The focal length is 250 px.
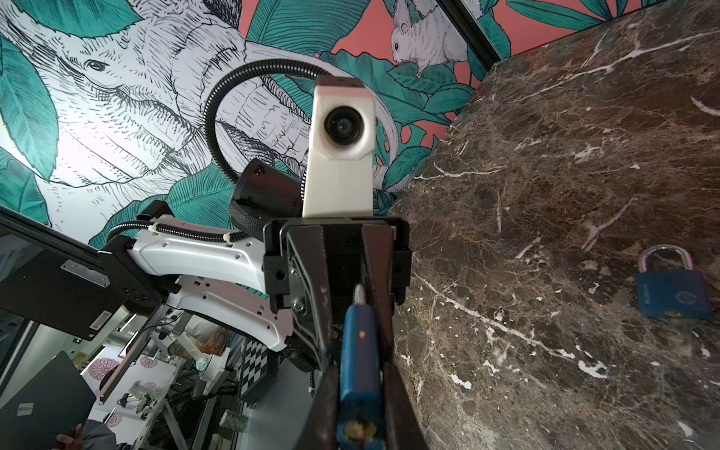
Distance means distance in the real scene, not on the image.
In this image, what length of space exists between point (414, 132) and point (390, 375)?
0.744 m

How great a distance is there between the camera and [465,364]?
1.069 ft

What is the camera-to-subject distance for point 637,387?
0.205m

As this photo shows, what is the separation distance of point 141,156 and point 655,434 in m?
0.901

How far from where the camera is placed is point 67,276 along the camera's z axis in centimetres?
69.6

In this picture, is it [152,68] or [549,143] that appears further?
[152,68]

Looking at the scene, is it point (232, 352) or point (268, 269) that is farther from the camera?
point (232, 352)

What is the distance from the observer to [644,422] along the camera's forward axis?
0.194m

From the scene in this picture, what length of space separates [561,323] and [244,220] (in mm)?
340

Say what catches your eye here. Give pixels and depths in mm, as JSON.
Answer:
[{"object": "blue padlock", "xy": [360, 358], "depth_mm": 80}]

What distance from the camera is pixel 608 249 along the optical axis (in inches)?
10.56

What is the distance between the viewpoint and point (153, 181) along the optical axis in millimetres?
623

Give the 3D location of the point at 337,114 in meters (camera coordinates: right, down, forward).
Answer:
(-0.011, -0.062, 0.141)

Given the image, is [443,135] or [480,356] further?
[443,135]

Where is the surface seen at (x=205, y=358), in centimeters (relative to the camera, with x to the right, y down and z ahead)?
(-69.0, 53.2, 114.8)

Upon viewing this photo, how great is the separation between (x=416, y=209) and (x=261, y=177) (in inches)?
17.65

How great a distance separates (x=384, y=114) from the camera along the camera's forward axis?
2.295 ft

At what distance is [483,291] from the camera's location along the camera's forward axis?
36.0 centimetres
